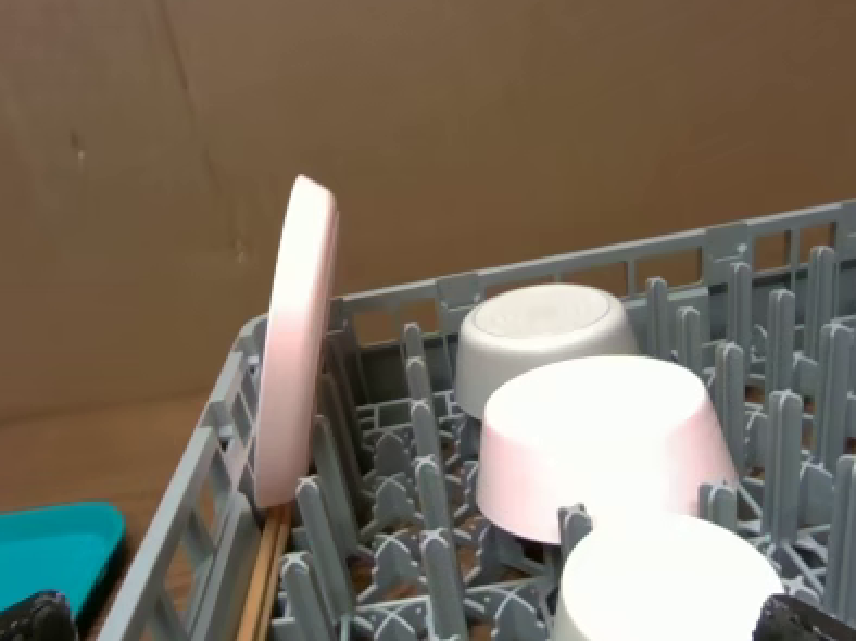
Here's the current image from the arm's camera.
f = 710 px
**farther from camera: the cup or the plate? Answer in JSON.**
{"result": "plate"}

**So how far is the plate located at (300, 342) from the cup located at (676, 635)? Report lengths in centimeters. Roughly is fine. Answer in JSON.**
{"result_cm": 19}

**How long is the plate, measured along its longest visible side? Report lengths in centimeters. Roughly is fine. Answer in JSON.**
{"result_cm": 16}

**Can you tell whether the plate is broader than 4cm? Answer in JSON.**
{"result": false}

